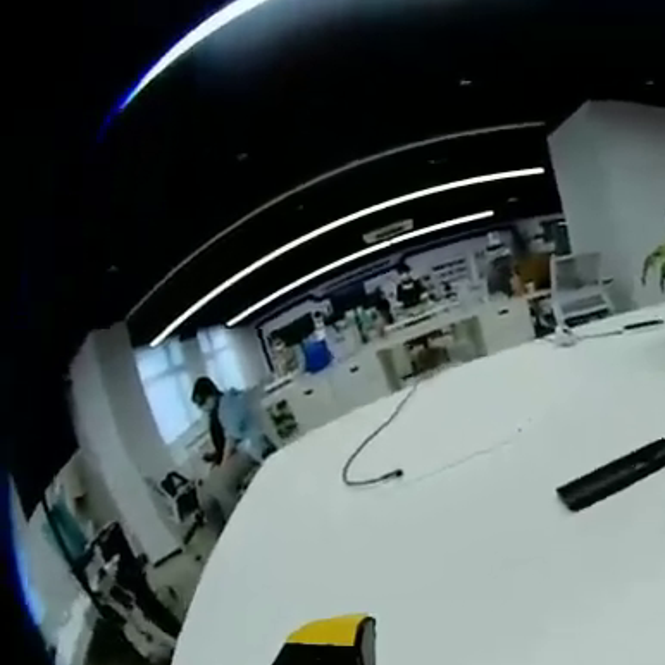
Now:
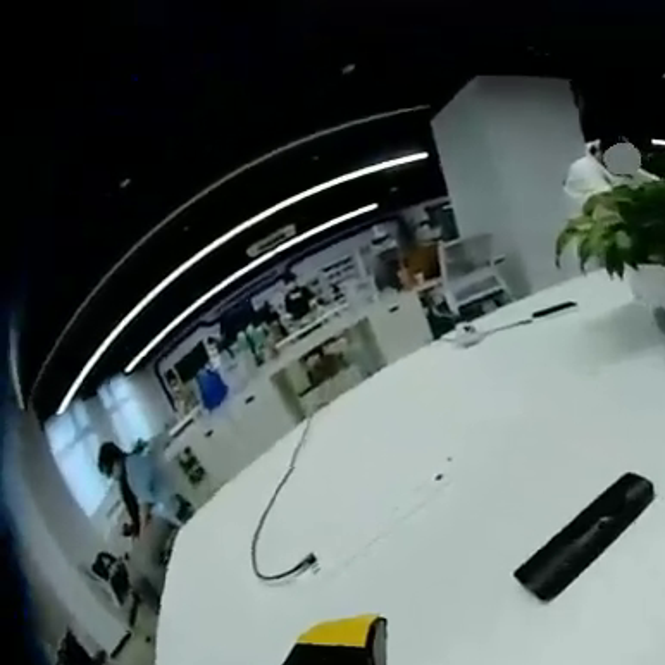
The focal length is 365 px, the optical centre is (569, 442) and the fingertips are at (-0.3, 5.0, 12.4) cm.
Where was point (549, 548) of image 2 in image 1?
[591, 476]
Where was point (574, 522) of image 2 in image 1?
[616, 462]
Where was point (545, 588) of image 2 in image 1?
[578, 502]
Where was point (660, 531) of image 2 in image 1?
out of view
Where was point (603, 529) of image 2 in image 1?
[635, 471]
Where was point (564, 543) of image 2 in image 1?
[603, 475]
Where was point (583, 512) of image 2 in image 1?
[624, 457]
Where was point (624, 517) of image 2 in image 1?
[652, 466]
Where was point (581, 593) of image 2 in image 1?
[606, 511]
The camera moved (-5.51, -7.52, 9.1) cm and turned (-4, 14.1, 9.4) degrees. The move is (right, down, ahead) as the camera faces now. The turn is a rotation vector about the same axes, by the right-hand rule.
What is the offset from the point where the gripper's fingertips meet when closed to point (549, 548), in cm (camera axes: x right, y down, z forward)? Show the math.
Match in image 1: (591, 476)
Lens distortion: small
Without the rotation = (591, 476) rotated by (4, -14.1, -9.4) degrees = (504, 454)
Disparity in y = 454 - 548 = -94 px
Pixels from centre = 454 - 442 = 12 px
Depth = (focal length × move down - pixels from centre × move ahead) / disparity = (365 × (-7.52) - 12 × 9.1) / (-94) = (-2744.8 - 109.2) / (-94) = -2854 / (-94) = 30.4 cm
Right of the camera ≈ -1.7 cm
Down from the camera ≈ 9.1 cm
From the fingertips = (right, down, depth) - fingertips = (-1.7, 9.1, 30.4) - (-0.3, 5.0, 12.4) = (-1.4, 4.1, 18.0) cm
Between the fingers? no
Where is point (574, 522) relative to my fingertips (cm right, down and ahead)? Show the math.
Match in image 1: (616, 462)
Lens distortion: small
Without the rotation = (616, 462) rotated by (4, -14.1, -9.4) degrees = (527, 436)
Disparity in y = 436 - 522 = -86 px
Pixels from centre = 436 - 442 = -6 px
Depth = (focal length × move down - pixels from centre × move ahead) / disparity = (365 × (-7.52) - (-6) × 9.1) / (-86) = (-2744.8 - (-54.6)) / (-86) = -2690.2 / (-86) = 31.3 cm
Right of the camera = (x - centre x) × depth / focal length = (574 - 569) × 31.3 / 365 = 0.4 cm
Down from the camera = (y - centre y) × depth / focal length = (522 - 442) × 31.3 / 365 = 6.9 cm
From the fingertips = (right, down, depth) - fingertips = (0.4, 6.9, 31.3) - (-0.3, 5.0, 12.4) = (0.7, 1.9, 18.9) cm
Between the fingers? no
